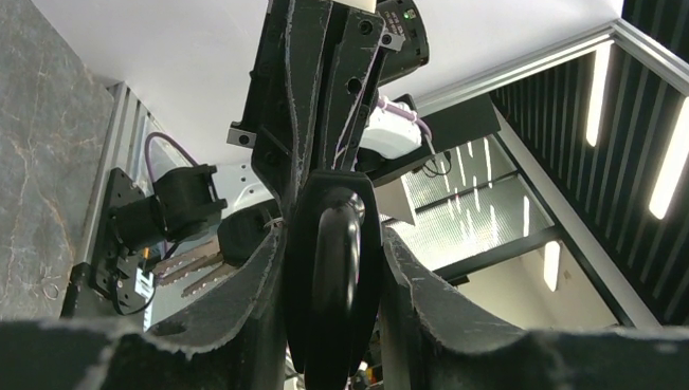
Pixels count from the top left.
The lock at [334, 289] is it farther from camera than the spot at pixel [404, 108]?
No
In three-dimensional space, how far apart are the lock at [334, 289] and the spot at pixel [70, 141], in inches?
23.6 in
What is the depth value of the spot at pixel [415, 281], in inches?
3.7 in
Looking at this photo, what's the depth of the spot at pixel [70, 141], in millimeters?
582 mm
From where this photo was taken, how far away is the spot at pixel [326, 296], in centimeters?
10.5 cm
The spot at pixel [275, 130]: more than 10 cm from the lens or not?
Yes
